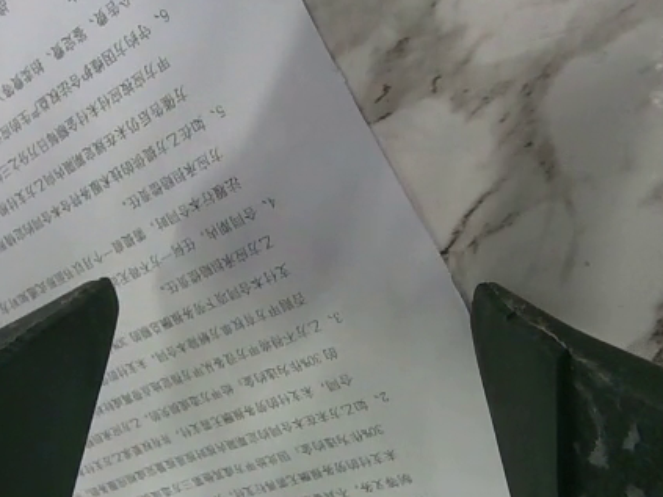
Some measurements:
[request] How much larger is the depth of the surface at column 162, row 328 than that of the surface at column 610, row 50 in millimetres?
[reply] About 56 mm
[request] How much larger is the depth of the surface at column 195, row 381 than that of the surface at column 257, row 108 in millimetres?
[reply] About 37 mm
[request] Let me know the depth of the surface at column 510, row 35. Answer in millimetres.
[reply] About 129 mm
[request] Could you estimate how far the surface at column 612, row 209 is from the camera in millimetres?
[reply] About 138 mm
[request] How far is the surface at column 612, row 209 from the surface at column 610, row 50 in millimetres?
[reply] About 34 mm
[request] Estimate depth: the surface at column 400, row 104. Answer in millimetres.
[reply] About 140 mm
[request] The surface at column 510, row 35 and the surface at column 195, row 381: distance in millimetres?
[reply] About 130 mm
